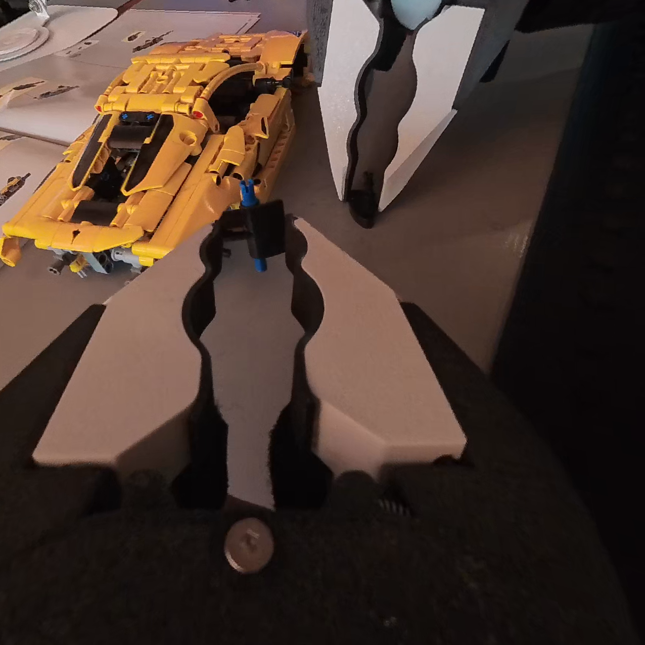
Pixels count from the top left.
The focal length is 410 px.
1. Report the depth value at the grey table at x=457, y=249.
approximately 221 millimetres
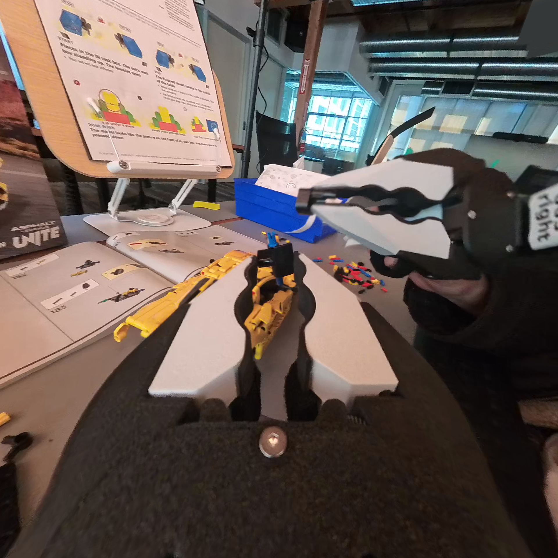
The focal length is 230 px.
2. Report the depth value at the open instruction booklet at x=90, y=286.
approximately 287 millimetres
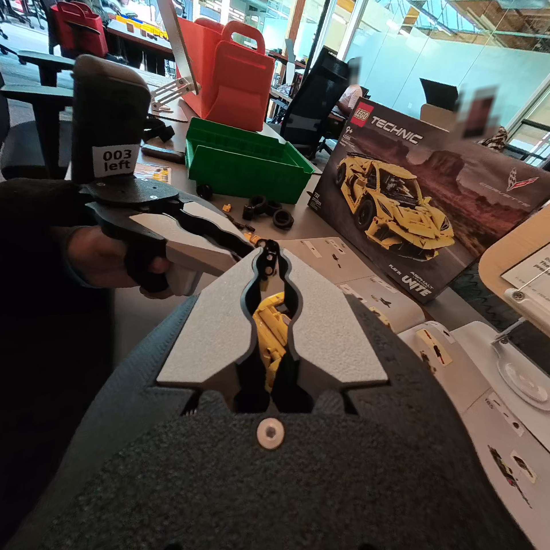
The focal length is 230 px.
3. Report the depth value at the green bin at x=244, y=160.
approximately 501 millimetres
